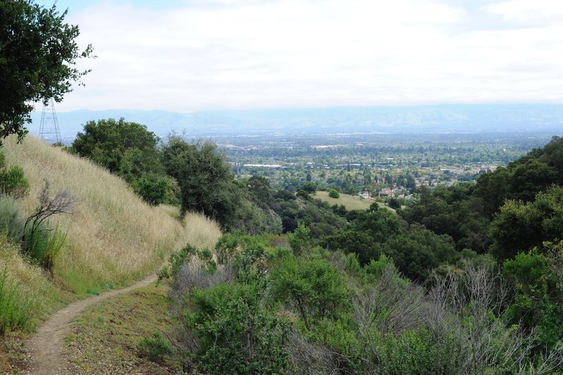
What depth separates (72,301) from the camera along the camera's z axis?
29.5 feet

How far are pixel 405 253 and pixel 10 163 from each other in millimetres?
20260

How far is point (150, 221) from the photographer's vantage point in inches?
680

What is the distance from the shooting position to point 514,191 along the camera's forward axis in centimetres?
3622

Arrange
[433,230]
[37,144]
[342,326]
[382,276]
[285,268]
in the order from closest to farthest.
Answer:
[342,326]
[285,268]
[382,276]
[37,144]
[433,230]

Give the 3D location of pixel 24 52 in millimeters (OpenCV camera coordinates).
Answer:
(-3745, -1962, 7051)

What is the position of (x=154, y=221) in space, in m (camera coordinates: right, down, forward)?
(-4.60, 1.24, 17.55)

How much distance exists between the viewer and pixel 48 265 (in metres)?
9.53

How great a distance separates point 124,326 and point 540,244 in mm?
13948

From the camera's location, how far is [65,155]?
2097 centimetres

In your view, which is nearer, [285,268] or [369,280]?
[285,268]

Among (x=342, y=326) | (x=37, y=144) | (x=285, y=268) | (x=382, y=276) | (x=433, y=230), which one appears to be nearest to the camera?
(x=342, y=326)

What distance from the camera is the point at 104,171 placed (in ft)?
71.6

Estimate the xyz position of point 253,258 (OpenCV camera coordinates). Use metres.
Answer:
(-0.64, 1.63, 11.17)

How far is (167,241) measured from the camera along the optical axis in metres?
16.3

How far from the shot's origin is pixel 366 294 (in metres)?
9.19

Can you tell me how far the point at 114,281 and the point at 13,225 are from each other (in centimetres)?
278

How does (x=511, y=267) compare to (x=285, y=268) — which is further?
(x=511, y=267)

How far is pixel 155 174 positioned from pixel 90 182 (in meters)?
7.28

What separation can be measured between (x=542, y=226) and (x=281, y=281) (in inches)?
480

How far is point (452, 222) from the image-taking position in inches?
1529

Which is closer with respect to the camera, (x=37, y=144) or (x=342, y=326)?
(x=342, y=326)

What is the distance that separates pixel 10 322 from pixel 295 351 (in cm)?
391
